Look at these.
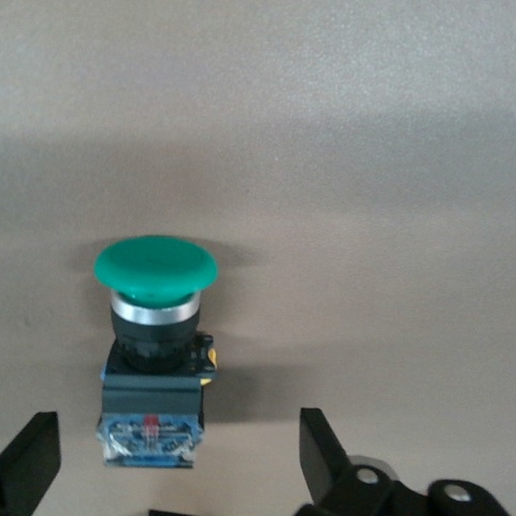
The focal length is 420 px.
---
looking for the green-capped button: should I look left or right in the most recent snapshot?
left
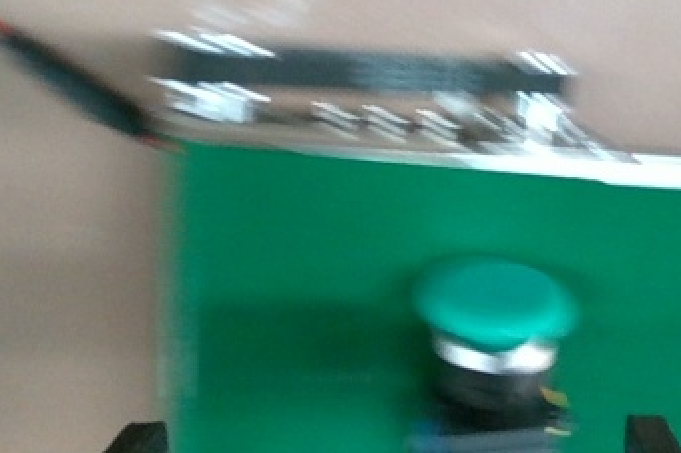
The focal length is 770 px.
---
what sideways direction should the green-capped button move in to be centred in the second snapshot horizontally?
left
